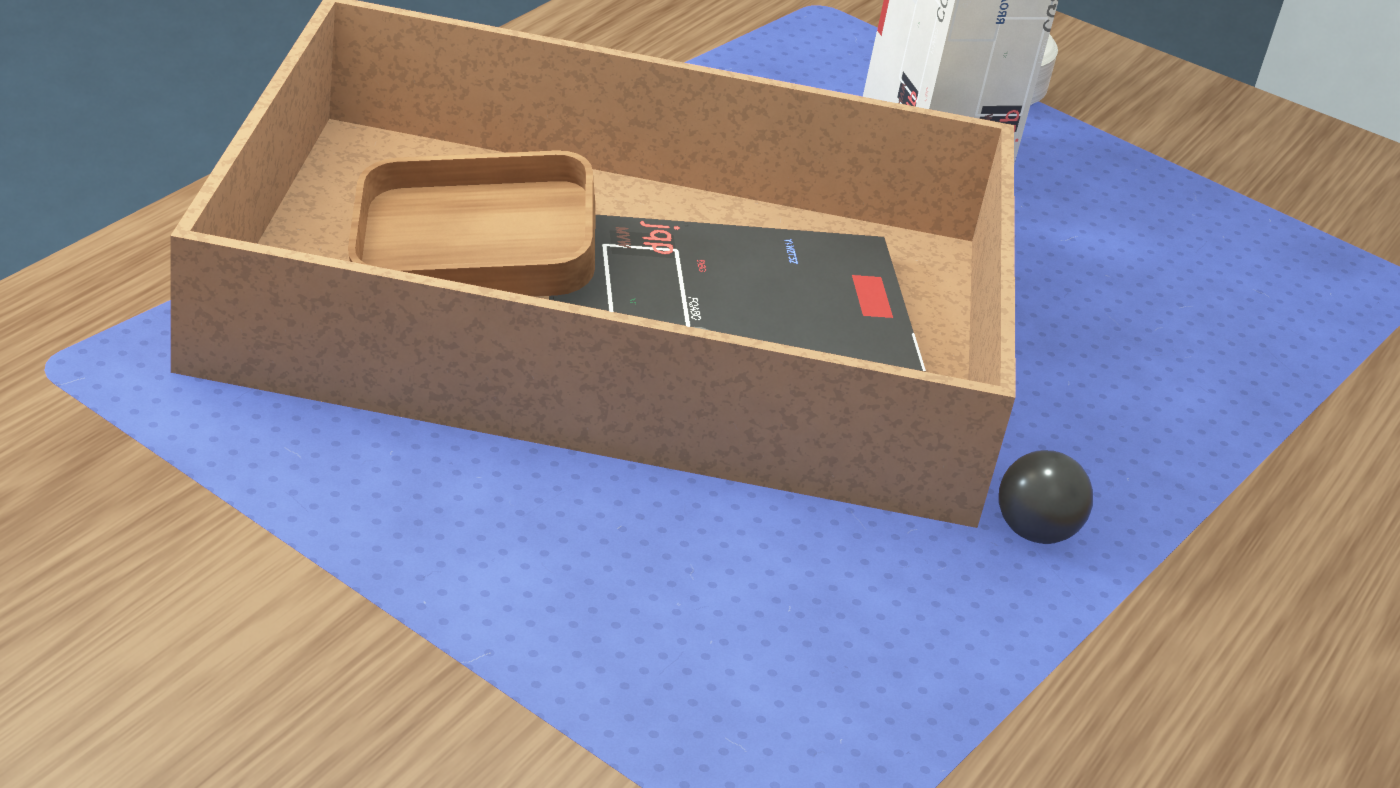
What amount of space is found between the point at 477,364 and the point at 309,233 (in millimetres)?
179

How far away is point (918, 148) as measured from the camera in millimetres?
1140

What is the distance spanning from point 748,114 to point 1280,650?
41.3cm

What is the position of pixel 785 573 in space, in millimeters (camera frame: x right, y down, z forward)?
(38, 79, 917)

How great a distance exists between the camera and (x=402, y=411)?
965mm

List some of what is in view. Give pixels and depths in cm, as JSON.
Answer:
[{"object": "ball", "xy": [1045, 496], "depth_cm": 93.3}]

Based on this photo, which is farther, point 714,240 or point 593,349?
point 714,240

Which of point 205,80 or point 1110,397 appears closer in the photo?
point 1110,397

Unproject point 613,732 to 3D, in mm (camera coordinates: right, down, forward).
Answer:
(-34, 133, 823)

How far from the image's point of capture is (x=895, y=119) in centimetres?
113.1

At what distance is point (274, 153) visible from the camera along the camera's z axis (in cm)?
106.0

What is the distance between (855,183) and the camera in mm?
1157

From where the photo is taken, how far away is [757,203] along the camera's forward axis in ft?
3.831

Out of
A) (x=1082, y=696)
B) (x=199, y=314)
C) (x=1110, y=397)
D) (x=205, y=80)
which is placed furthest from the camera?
(x=205, y=80)

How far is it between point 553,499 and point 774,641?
12.5 centimetres

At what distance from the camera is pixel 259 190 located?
41.09 inches

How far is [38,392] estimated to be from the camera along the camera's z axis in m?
0.943

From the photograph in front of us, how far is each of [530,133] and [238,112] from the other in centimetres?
143.8
